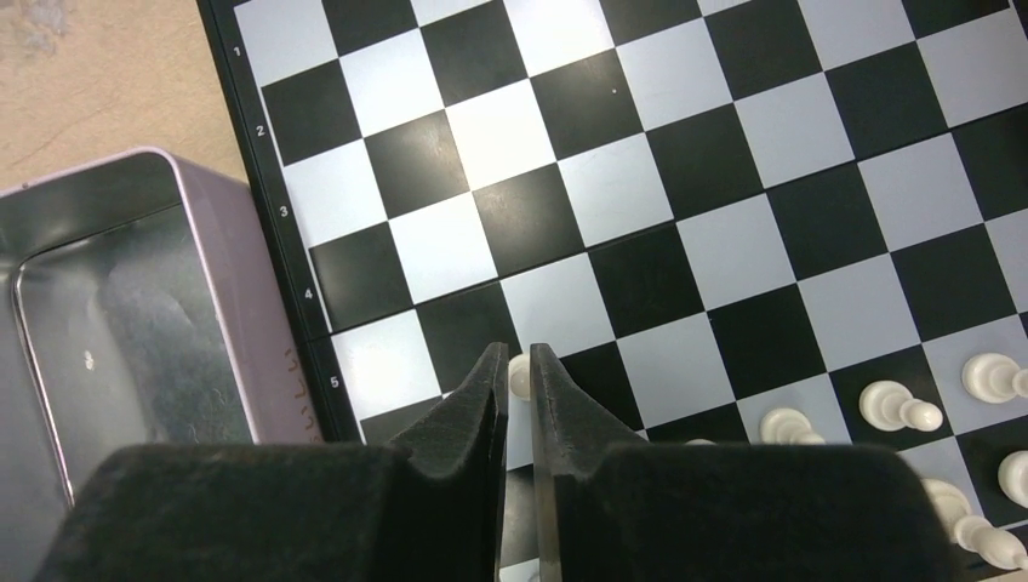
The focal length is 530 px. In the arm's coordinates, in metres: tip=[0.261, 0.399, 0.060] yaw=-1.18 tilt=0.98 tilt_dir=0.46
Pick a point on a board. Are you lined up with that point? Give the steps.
Board: at (690, 188)
Going straight down, the gripper lands at: (528, 350)
Gap right in the image ~ 0.055 m
Gap up in the image ~ 0.054 m
Image right, in the arm's axes = (cos(yaw), sin(yaw)) = (cos(-1.18), sin(-1.18)) = (0.381, -0.925)
Image up, in the arm's axes = (-sin(yaw), cos(yaw)) = (0.925, 0.381)
Move = gap right * image right + gap up * image up = 0.055 * (0.381, -0.925) + 0.054 * (0.925, 0.381) = (0.071, -0.030) m
Goal = tip + move = (0.261, 0.399) + (0.071, -0.030) = (0.332, 0.369) m
Distance to move = sqrt(0.071**2 + (-0.030)**2) = 0.077 m
Lined up (within 0.02 m)? 0.077 >= 0.02, so no
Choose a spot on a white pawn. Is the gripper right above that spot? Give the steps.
White pawn: at (894, 411)
Going straight down, the gripper lands at: (528, 350)
Gap right in the image ~ 0.116 m
Gap up in the image ~ -0.018 m
Image right, in the arm's axes = (cos(yaw), sin(yaw)) = (cos(-1.18), sin(-1.18)) = (0.381, -0.925)
Image up, in the arm's axes = (-sin(yaw), cos(yaw)) = (0.925, 0.381)
Move = gap right * image right + gap up * image up = 0.116 * (0.381, -0.925) + (-0.018) * (0.925, 0.381) = (0.028, -0.114) m
Goal = tip + move = (0.261, 0.399) + (0.028, -0.114) = (0.289, 0.285) m
Distance to move = sqrt(0.028**2 + (-0.114)**2) = 0.117 m
Lined up (within 0.02 m)? 0.117 >= 0.02, so no
